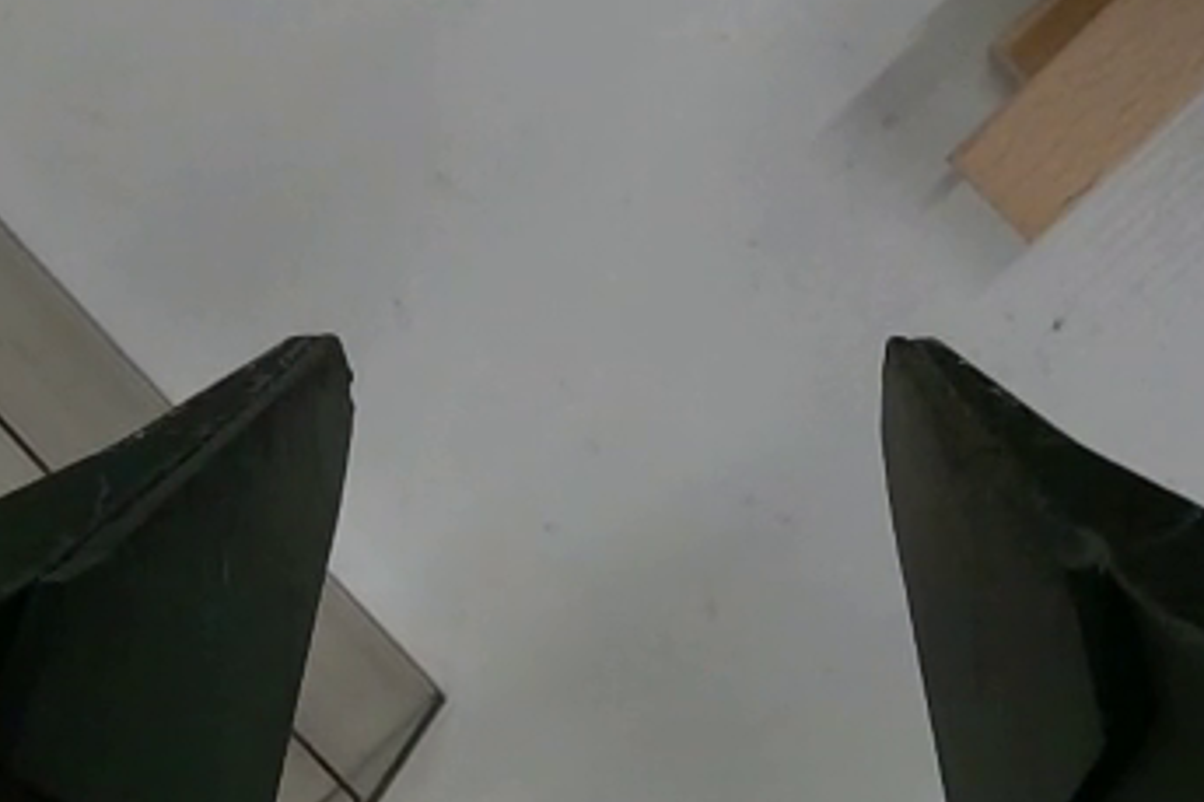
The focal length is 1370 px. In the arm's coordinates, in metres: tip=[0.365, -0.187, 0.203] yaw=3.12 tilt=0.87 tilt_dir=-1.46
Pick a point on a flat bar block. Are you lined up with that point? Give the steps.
Flat bar block: pixel (1128, 75)
Going straight down, the gripper lands at: (756, 257)
Gap right in the image ~ 0.080 m
Gap up in the image ~ 0.040 m
Image right, in the arm's axes = (cos(yaw), sin(yaw)) = (cos(3.12), sin(3.12)) = (-1.000, 0.022)
Image up, in the arm's axes = (-sin(yaw), cos(yaw)) = (-0.022, -1.000)
Move = gap right * image right + gap up * image up = 0.080 * (-1.000, 0.022) + 0.040 * (-0.022, -1.000) = (-0.081, -0.038) m
Goal = tip + move = (0.365, -0.187) + (-0.081, -0.038) = (0.284, -0.225) m
Length of the move = sqrt((-0.081)**2 + (-0.038)**2) = 0.089 m
Lined up (within 0.02 m)? 0.089 >= 0.02, so no
